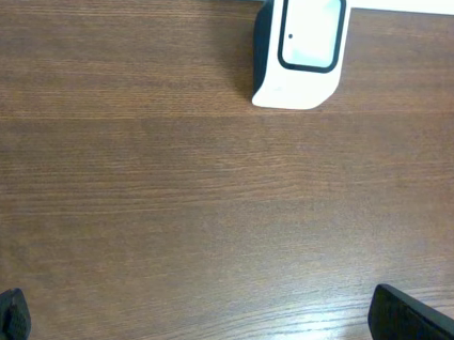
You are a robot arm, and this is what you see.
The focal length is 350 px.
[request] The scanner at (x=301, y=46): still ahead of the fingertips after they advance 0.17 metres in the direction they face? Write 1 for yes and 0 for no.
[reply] 1
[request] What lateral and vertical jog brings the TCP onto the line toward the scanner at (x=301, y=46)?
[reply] 0.107 metres right, 0.041 metres up
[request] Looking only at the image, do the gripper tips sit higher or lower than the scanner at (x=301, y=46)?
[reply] lower
